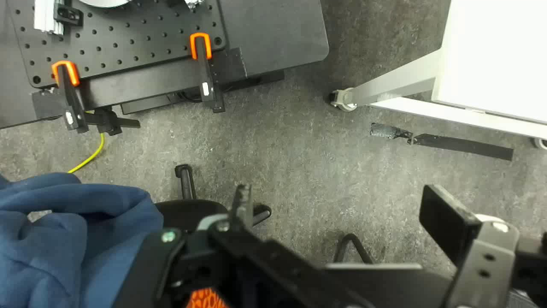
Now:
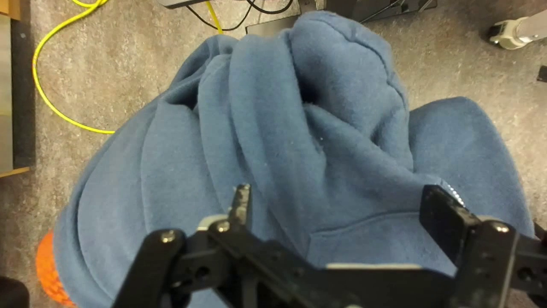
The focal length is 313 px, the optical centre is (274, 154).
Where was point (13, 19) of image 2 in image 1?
out of view
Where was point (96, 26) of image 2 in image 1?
out of view
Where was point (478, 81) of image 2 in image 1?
[327, 137]
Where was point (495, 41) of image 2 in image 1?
[334, 105]
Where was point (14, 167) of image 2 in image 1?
out of view
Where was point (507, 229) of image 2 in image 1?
on the gripper
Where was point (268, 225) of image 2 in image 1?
out of view
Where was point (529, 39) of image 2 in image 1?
[354, 105]
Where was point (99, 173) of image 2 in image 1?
out of view
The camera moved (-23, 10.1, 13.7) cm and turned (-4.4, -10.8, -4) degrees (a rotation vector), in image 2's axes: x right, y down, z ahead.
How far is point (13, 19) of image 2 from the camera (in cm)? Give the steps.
In image 1: out of view, so can't triangulate
Depth ~ 127.0 cm
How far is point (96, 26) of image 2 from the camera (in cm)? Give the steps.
In image 1: out of view, so can't triangulate
Depth ~ 123.7 cm
